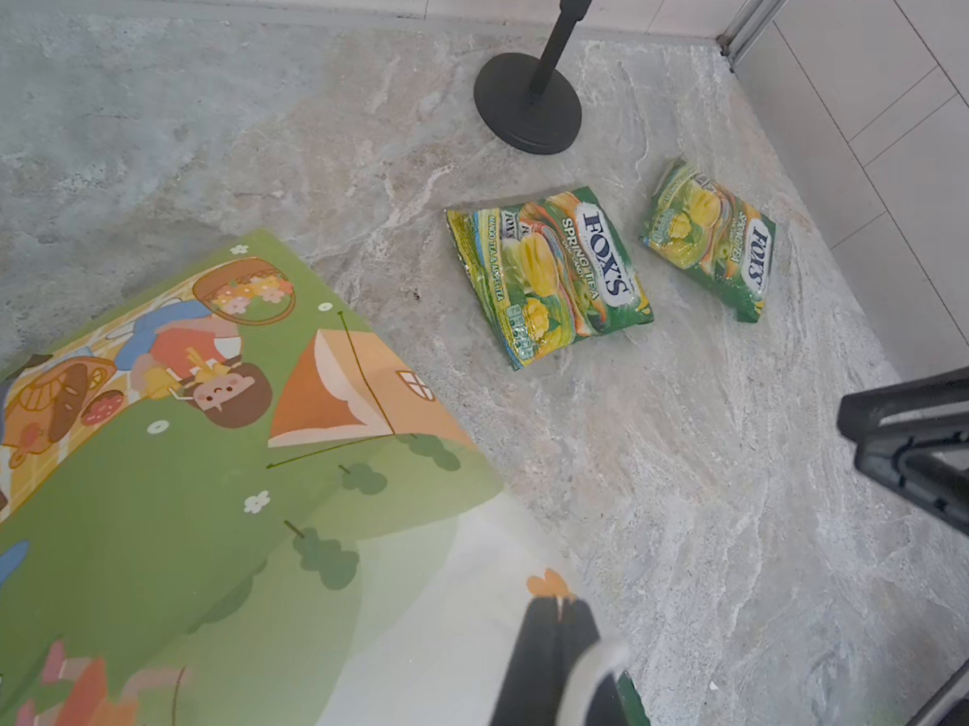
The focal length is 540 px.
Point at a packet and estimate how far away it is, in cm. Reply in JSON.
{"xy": [546, 262], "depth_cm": 45.3}
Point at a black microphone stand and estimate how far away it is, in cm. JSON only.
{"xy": [525, 96], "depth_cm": 53.9}
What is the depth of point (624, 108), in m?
0.60
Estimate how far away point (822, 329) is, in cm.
58.5
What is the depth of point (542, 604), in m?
0.09
